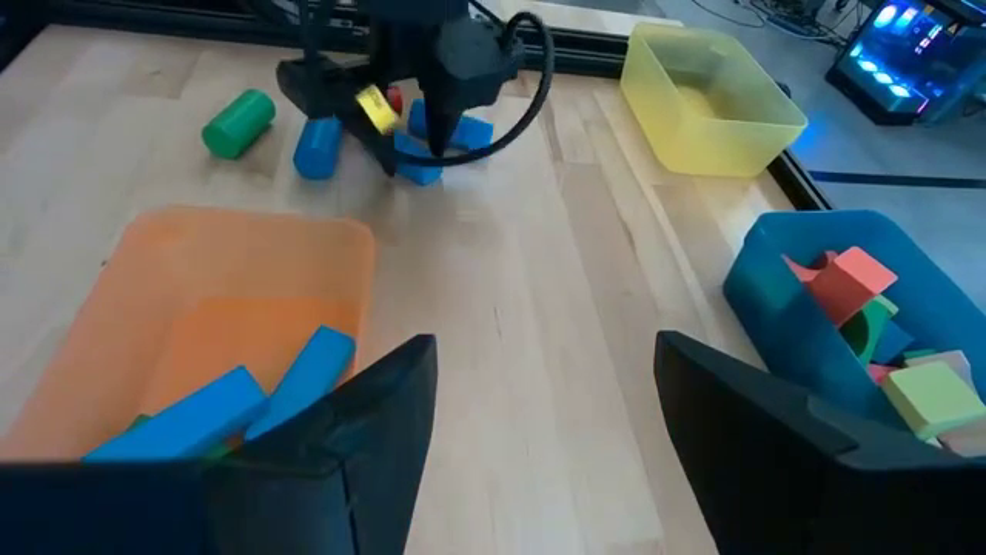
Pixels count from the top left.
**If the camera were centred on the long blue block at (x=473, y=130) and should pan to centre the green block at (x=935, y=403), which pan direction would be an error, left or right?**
left

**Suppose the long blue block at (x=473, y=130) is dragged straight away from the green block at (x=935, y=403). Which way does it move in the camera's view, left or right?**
left

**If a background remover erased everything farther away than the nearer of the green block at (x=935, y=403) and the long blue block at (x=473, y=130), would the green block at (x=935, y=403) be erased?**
no

